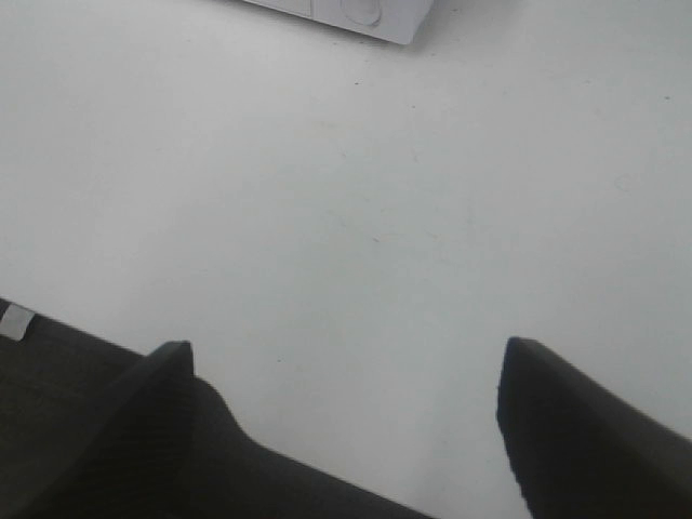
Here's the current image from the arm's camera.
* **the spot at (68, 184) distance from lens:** 17.5 inches
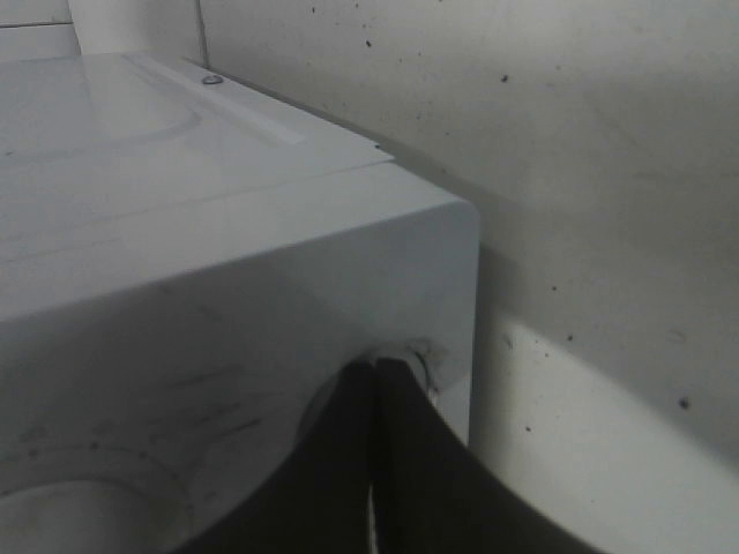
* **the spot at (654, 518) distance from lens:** 4.9 inches
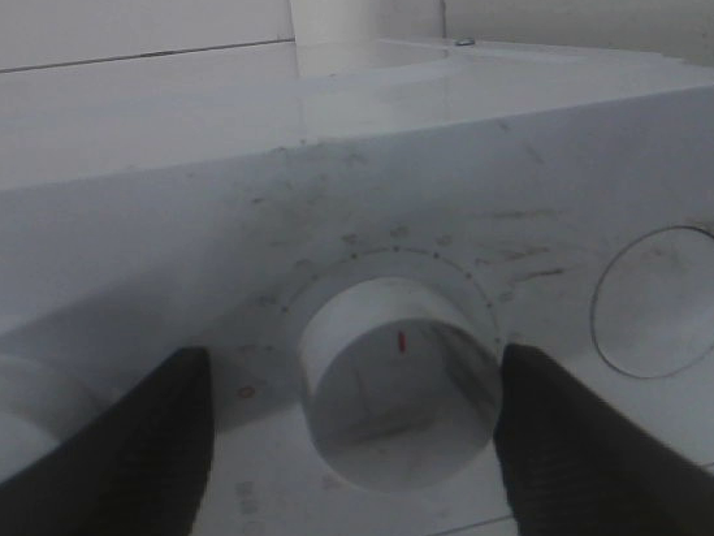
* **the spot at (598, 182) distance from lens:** 5.1 inches
